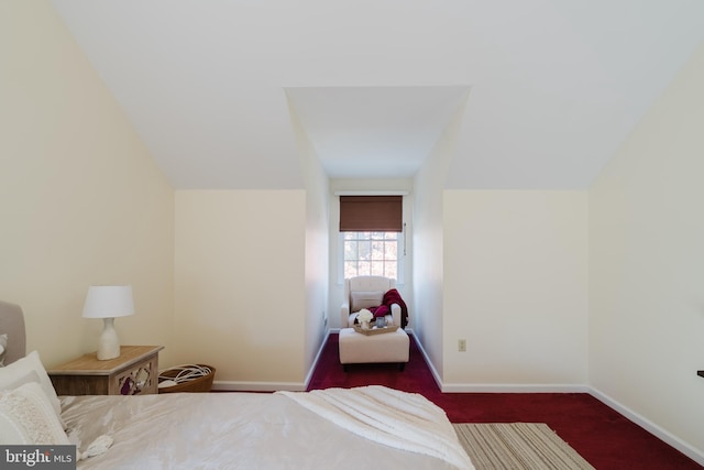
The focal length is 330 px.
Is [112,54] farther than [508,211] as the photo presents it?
No

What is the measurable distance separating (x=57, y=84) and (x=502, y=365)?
13.0 ft

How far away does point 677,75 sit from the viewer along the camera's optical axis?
2.19 meters

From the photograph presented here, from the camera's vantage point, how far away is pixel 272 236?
10.1ft

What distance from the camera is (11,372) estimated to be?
49.8 inches

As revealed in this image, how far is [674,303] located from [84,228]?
3933mm

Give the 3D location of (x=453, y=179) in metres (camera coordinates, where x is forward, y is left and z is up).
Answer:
(3.02, -0.94, 0.51)

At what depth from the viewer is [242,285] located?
3.09m

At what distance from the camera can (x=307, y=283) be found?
3.20 m

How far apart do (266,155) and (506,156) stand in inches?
80.7

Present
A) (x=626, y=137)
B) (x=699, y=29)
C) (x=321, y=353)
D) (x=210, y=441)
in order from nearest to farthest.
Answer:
1. (x=210, y=441)
2. (x=699, y=29)
3. (x=626, y=137)
4. (x=321, y=353)

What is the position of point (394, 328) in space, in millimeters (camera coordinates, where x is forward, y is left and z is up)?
(3488, -453, -1001)

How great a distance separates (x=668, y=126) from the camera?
227 cm

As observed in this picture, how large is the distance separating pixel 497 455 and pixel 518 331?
4.19 feet

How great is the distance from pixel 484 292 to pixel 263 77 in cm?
262

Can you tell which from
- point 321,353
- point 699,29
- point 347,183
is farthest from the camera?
point 347,183

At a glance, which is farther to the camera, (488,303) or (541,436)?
(488,303)

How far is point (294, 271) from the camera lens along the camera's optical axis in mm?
3076

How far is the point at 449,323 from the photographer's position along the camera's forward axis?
3.07 metres

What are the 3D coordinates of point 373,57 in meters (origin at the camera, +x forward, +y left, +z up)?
(2.07, -0.14, 1.13)

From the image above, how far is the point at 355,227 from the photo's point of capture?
197 inches

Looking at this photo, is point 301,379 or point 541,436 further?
point 301,379

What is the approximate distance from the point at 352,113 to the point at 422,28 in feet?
3.05
